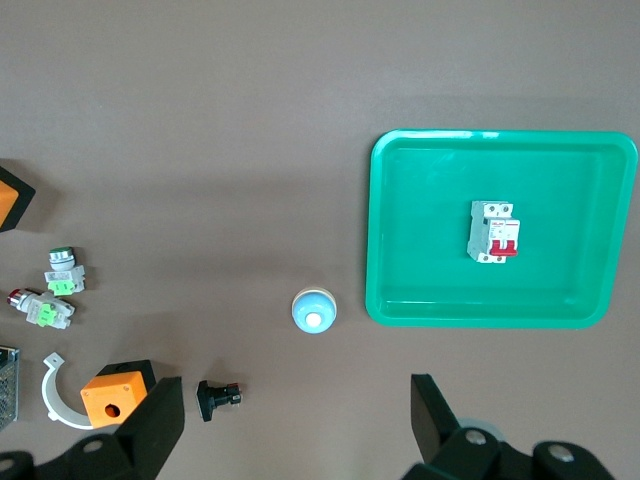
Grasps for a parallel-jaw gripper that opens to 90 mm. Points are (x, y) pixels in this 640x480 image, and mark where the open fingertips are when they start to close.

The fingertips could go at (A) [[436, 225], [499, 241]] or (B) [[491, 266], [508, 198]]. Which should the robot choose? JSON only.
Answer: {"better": "B", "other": "finger_hits_object"}

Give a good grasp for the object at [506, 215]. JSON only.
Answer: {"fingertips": [[461, 228], [525, 240]]}

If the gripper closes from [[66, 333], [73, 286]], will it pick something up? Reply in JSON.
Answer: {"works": false, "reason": "blocked"}

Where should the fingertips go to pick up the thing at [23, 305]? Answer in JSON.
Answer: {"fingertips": [[42, 328], [46, 279]]}

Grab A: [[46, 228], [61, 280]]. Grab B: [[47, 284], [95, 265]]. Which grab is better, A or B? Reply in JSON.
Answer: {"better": "B", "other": "finger_hits_object"}

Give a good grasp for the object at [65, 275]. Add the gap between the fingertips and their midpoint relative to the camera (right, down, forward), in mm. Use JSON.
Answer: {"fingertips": [[49, 269], [89, 267]], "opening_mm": 59, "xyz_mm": [-360, 38, 546]}

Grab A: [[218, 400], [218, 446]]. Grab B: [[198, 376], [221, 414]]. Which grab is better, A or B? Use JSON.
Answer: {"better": "B", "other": "finger_hits_object"}

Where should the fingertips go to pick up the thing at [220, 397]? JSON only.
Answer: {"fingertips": [[218, 383], [219, 413]]}

